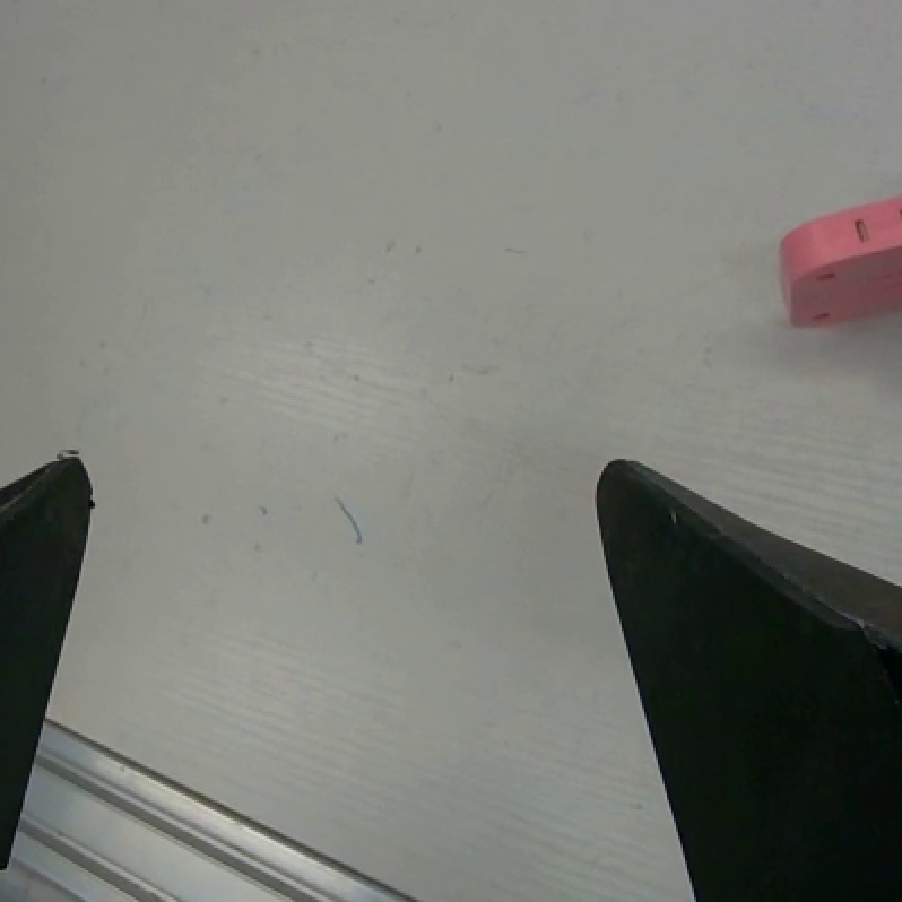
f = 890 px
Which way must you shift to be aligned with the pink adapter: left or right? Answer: right
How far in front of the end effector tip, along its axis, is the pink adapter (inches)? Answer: roughly 4.7 inches
